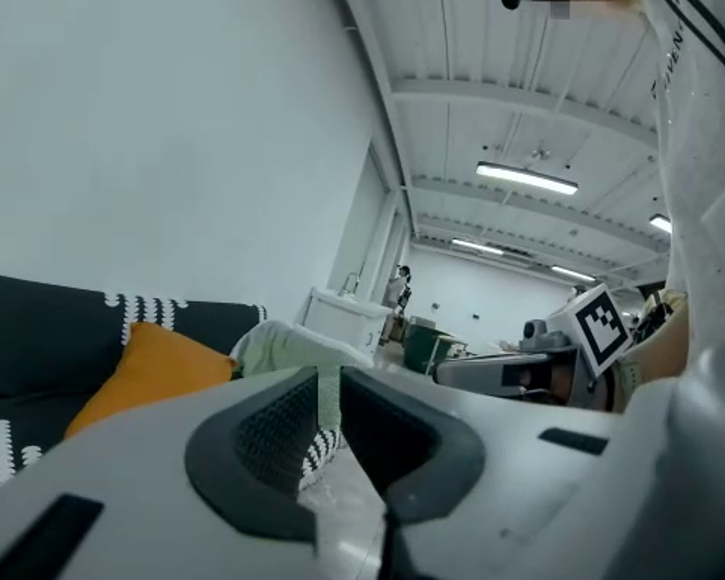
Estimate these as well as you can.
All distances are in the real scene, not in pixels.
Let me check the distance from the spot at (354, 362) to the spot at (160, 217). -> 93.4 centimeters
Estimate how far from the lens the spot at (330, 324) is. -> 167.2 centimeters
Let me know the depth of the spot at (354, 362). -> 96.6 centimeters
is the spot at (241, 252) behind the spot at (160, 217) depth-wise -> yes
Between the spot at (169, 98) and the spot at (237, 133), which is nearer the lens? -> the spot at (169, 98)
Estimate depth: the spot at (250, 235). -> 98.2 centimeters
